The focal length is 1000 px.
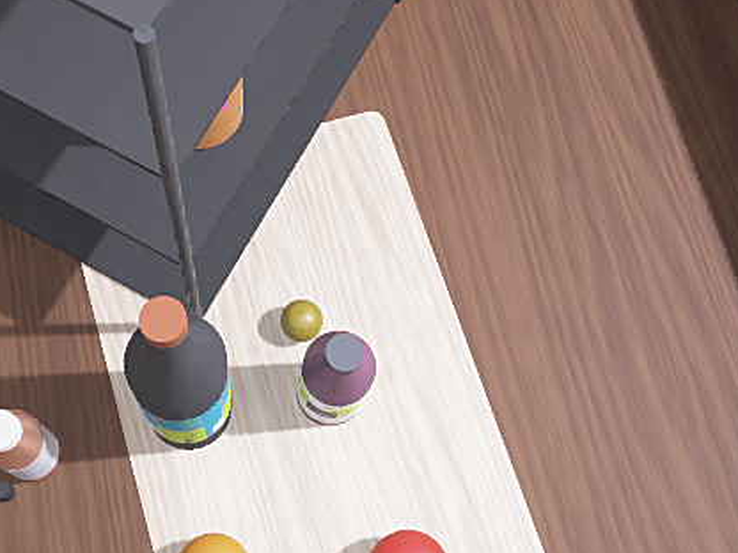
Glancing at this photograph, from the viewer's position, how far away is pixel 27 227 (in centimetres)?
93.4

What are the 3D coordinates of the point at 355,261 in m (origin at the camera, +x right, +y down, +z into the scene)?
(-0.013, -0.015, 0.967)

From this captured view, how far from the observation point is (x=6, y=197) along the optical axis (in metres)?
0.940

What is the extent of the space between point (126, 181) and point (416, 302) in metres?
0.313

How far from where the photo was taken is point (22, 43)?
62.5 cm

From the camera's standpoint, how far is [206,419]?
78.2 cm

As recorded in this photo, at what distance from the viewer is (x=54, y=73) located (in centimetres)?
62.0

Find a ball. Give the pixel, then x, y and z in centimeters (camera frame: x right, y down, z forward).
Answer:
(302, 319), at (-6.0, 3.9, 90.2)

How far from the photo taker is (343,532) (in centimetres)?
88.7

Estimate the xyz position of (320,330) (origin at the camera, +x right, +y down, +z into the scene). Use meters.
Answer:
(-0.045, 0.050, 0.918)

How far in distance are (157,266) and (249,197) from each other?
112 millimetres

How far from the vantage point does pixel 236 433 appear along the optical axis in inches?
35.55

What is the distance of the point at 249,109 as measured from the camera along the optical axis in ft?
2.667

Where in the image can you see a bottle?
(336,378)
